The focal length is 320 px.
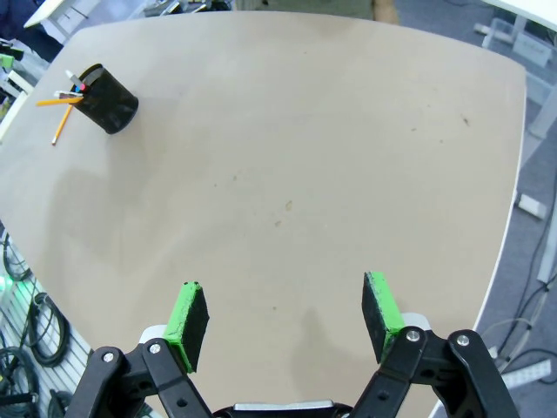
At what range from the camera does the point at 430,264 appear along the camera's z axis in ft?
0.90

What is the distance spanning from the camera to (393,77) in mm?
352

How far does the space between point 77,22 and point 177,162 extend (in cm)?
458.0

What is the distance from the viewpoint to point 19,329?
0.60m

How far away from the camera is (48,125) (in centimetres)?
58.7

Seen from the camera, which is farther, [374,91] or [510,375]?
[510,375]

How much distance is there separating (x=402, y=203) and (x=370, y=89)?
0.501ft

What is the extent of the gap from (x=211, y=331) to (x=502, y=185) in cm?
34.8

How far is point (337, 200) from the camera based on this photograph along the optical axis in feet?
1.06

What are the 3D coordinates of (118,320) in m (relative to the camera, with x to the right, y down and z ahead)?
(-0.206, 0.136, 0.355)

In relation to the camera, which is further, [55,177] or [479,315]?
[55,177]

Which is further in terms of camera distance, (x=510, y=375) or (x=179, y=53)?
(x=510, y=375)

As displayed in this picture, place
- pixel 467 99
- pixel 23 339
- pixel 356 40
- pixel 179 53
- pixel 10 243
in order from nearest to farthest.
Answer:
pixel 467 99
pixel 356 40
pixel 179 53
pixel 23 339
pixel 10 243

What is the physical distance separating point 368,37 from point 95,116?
43.3cm

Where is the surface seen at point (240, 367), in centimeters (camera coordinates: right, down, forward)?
(-3.9, 15.5, 29.5)

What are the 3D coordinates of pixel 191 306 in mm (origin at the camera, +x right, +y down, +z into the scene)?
(-35, 36, 118)

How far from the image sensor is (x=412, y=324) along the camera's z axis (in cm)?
9.9

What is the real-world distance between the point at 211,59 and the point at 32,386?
2.788 feet

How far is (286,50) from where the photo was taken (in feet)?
1.37

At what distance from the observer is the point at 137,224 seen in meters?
0.39

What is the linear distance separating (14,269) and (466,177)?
41.04 inches

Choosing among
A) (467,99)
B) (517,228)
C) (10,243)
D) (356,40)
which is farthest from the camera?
(517,228)

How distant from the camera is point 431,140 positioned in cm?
31.2
